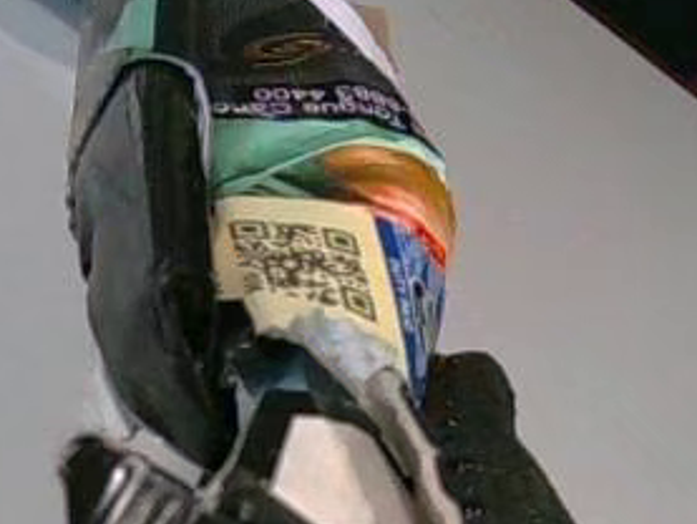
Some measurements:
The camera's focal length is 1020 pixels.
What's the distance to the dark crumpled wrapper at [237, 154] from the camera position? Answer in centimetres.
about 8.5 cm
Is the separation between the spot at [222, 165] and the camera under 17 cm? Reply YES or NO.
YES
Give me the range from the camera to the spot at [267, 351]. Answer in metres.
about 0.064 m
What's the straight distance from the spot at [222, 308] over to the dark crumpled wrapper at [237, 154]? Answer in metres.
about 0.022 m
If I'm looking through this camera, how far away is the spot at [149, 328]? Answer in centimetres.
about 6.7 cm
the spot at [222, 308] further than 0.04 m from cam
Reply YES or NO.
YES
